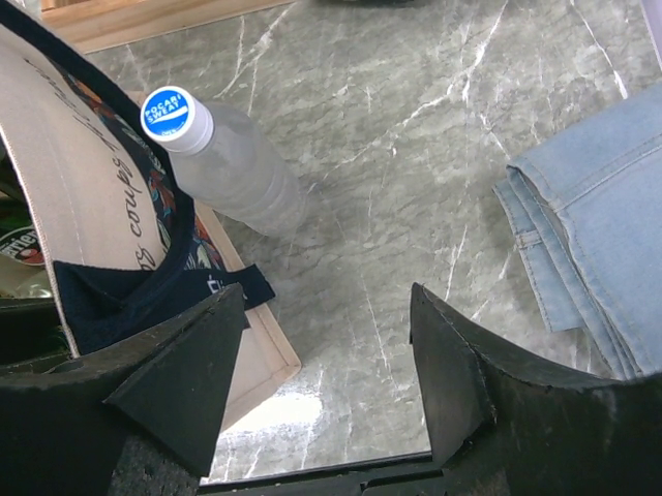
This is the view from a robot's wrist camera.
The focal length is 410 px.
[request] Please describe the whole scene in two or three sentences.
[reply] The view looks down on a grey surface with white marble-like veins, with the dark fingers of a gripper reaching in from the bottom. On the left is a pale fabric bag with dark blue trim and cursive writing, next to an upright clear bottle with a blue and white cap. Folded light-blue denim lies on the right, and a strip of wood runs along the top left.
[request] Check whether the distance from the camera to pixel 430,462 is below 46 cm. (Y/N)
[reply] Y
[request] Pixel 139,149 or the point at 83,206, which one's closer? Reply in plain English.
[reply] The point at 83,206 is the nearer one.
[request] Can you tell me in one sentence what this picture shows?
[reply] A black two-fingered gripper is held over a grey marble-patterned surface with a clear plastic bottle, a fabric bag with dark trim and some folded light-blue denim.
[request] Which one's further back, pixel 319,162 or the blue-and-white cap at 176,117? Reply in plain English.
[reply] Pixel 319,162.
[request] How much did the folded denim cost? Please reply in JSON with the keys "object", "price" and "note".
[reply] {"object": "folded denim", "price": null, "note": "The price can't be told from the photo."}
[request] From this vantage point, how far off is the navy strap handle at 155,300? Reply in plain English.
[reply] Close to 19.2 cm.
